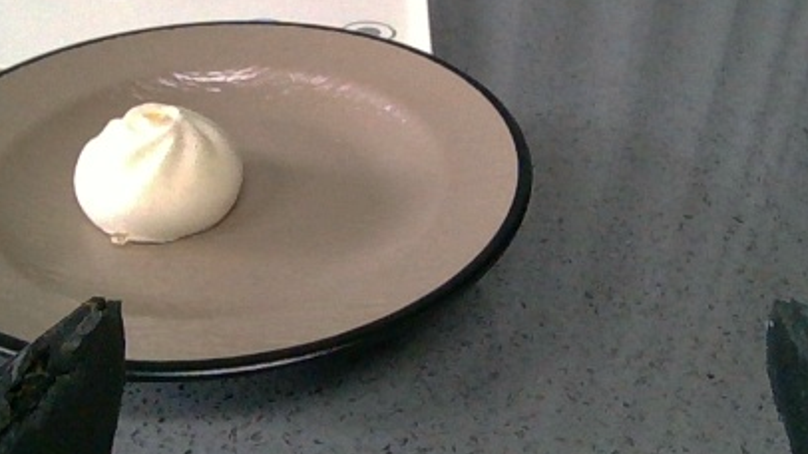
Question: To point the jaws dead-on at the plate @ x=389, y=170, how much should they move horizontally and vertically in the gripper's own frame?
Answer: 1mm right, then 100mm down

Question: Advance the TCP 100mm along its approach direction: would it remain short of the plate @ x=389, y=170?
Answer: yes

